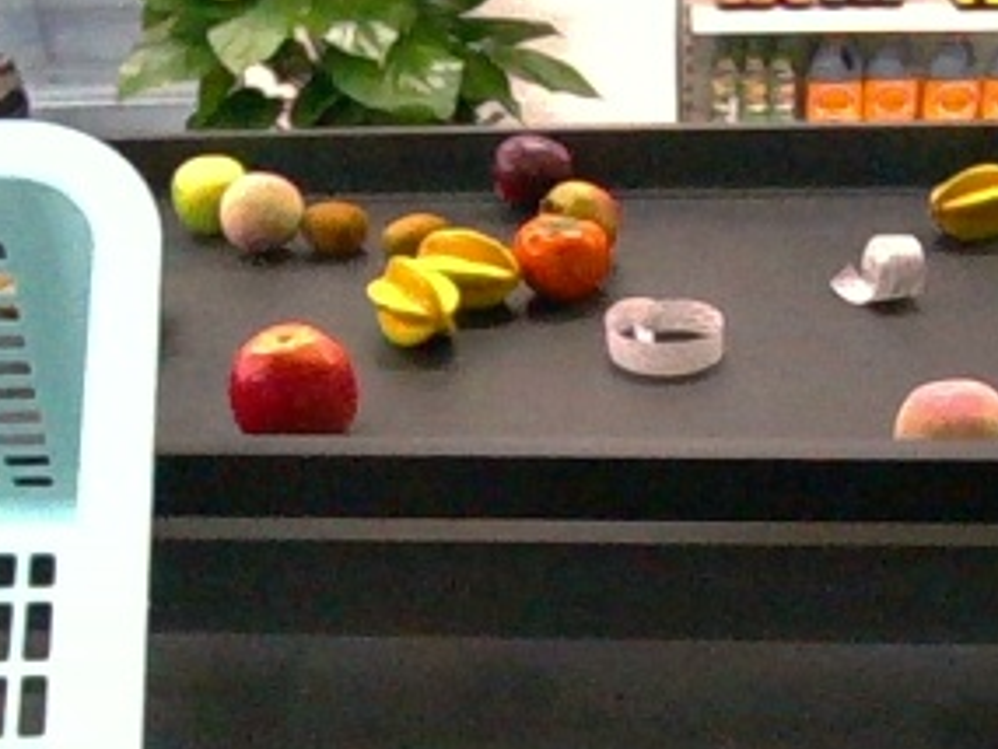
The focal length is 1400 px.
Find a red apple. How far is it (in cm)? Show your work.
Location: (292, 383)
Edges: (232, 378), (355, 378)
Span in pixels = 355 − 232 = 123 px
Actual span ≈ 8.5 cm
Distance from the camera = focal length × actual span / span in pixels = 1400 × 8.5 / 123 = 96.7 cm
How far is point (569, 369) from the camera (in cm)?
110.3
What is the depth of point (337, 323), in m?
1.186
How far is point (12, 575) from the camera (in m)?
0.512
